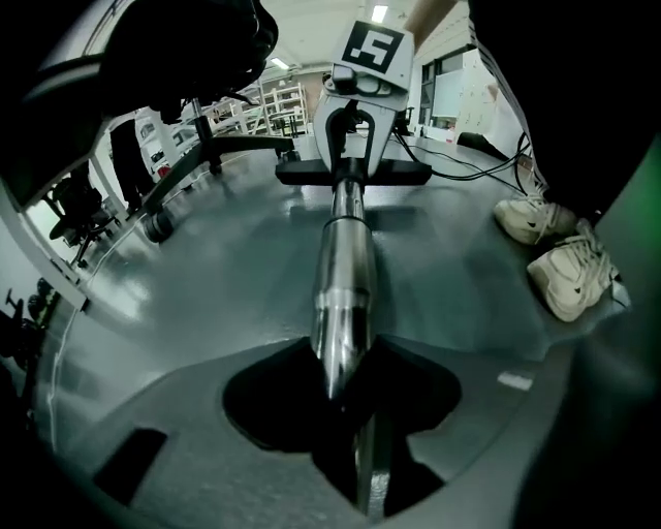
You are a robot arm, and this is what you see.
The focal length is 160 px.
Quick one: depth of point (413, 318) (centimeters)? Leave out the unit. 13.4
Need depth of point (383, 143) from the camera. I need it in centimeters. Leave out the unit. 16.8
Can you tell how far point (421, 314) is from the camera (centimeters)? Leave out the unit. 13.6
